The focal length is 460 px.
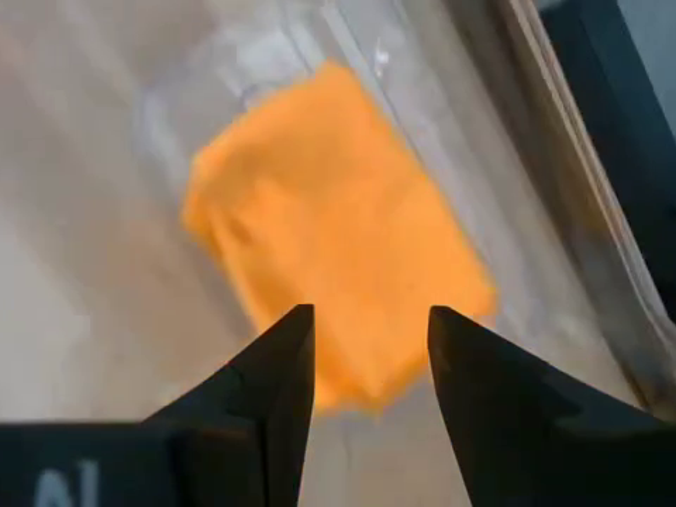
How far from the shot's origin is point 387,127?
0.201 meters

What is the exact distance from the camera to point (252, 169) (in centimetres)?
18.9

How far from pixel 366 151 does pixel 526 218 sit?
0.100m

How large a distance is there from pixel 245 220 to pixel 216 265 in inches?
2.12

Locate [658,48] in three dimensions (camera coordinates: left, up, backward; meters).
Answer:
(-0.157, 0.100, -0.223)

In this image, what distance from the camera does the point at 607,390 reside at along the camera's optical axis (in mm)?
270

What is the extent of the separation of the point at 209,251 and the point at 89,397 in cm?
11.2

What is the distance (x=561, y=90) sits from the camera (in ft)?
0.718

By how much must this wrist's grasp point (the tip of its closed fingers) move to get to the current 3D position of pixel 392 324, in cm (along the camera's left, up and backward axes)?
(-1.5, -1.4, -10.5)

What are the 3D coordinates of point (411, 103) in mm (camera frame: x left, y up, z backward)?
(-37, 74, -226)

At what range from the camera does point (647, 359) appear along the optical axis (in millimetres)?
261

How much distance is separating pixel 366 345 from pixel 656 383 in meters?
0.183

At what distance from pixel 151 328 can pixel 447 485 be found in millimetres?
200

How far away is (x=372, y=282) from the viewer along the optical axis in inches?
8.25

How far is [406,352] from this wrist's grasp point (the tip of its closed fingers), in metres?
0.114

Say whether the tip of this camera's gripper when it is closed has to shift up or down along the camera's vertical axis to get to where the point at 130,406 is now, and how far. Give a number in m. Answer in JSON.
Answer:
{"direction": "down", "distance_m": 0.068}

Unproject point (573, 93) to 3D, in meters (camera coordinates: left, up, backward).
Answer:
(-0.117, 0.079, -0.226)

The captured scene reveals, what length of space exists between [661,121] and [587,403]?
0.754ft

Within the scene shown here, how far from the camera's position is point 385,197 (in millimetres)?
203

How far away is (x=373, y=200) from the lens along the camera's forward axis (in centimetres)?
20.3

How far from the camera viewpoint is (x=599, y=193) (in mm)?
232

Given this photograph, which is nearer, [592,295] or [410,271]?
[410,271]

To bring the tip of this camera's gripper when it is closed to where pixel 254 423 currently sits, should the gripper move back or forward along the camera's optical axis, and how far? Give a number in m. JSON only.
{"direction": "back", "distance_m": 0.051}

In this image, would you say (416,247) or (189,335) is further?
(189,335)
